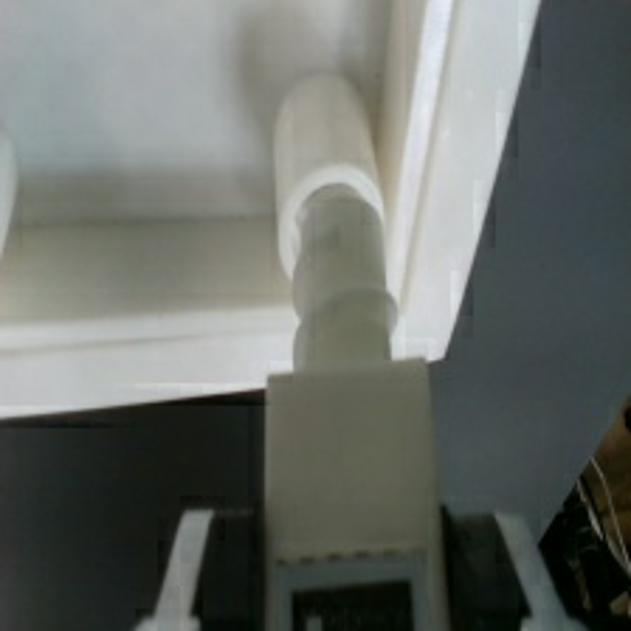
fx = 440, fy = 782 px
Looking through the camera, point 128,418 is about 22 centimetres away.
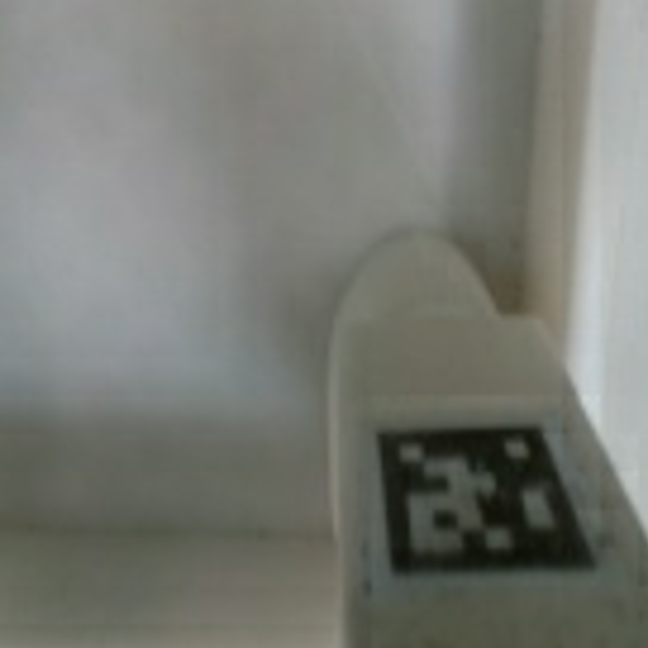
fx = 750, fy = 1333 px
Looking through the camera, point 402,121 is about 13 centimetres away.
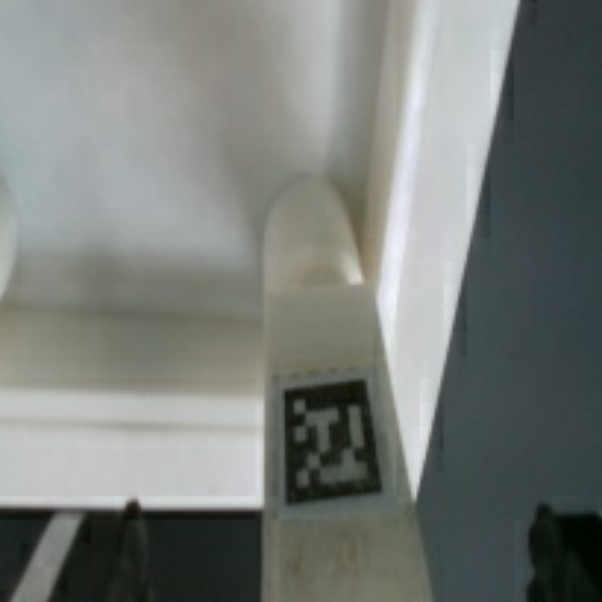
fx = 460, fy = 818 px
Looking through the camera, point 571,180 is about 17 centimetres away.
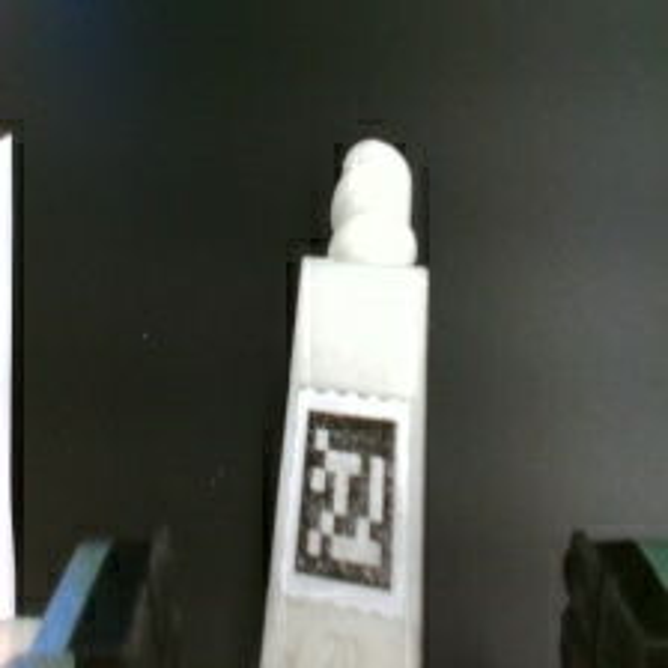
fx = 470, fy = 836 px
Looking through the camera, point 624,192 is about 15 centimetres away.
